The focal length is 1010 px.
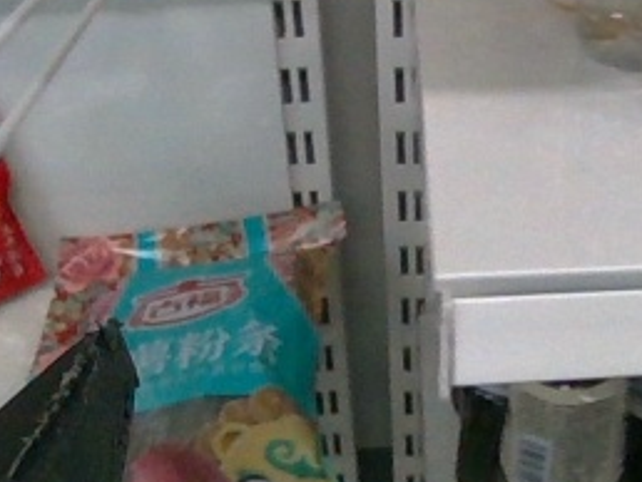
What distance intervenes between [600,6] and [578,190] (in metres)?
0.115

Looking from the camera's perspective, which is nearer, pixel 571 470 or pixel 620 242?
pixel 620 242

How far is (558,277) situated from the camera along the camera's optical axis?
326mm

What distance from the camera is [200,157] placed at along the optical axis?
70.4 centimetres

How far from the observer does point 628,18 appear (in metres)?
0.426

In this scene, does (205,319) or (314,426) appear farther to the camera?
(205,319)

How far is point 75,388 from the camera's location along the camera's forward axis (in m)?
0.091

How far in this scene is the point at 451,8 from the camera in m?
0.514

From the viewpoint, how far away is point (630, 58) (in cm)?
43.6

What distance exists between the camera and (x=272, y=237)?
70.6cm

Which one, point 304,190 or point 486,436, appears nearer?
point 486,436

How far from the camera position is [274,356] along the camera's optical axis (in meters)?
0.593

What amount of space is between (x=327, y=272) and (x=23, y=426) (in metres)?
0.593

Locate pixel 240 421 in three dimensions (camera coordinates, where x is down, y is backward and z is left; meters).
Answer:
(0.095, -0.553, 0.042)

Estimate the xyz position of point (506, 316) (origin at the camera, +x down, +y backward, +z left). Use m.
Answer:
(0.025, -0.324, -0.060)

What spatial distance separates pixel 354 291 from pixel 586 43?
39.7 cm

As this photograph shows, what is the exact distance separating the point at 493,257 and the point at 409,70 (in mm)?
348

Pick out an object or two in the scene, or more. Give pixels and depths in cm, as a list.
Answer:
- slotted uprights (391, 26): 64.3 cm
